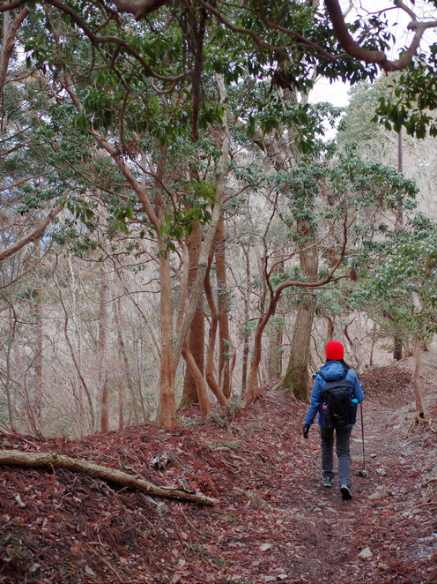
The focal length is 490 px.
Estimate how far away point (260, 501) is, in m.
6.172
